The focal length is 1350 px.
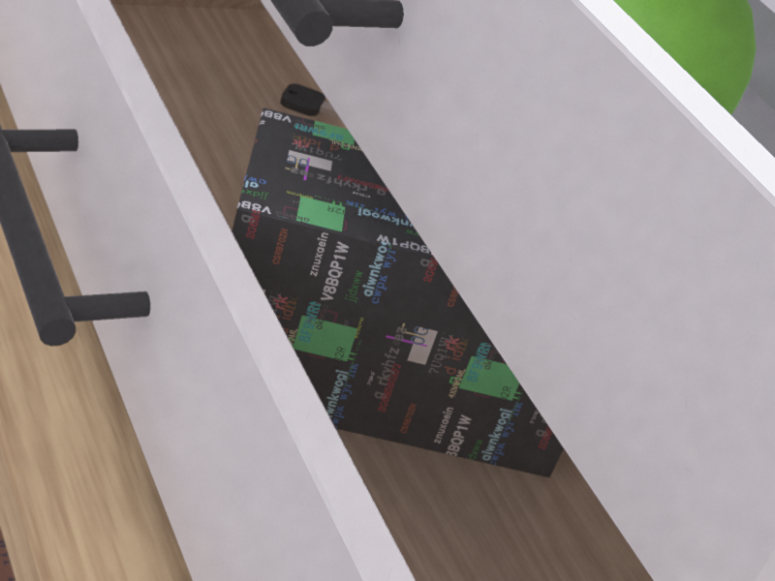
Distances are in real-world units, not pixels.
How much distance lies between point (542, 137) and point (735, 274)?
73 millimetres

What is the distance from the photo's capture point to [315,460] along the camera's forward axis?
0.320 meters

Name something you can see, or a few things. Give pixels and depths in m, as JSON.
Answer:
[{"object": "key", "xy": [306, 101], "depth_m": 0.624}]

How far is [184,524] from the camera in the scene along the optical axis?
0.400 metres

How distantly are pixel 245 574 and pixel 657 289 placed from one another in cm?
14.0

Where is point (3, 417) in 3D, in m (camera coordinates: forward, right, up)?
(0.443, -0.126, -0.042)

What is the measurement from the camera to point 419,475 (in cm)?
45.4

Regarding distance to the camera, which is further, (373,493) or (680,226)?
(373,493)

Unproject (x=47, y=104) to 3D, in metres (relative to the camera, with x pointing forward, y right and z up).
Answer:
(0.509, -0.128, 0.070)

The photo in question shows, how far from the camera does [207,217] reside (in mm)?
385

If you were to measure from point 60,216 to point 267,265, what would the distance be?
12.0cm

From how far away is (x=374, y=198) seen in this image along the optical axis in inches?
17.03

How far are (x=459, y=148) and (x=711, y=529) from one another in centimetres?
12.7

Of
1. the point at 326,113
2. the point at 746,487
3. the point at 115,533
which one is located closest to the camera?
the point at 746,487

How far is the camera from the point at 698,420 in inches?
11.10

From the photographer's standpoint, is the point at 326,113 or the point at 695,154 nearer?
the point at 695,154

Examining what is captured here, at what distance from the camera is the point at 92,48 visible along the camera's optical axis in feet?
1.485

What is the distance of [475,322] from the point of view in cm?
43.0
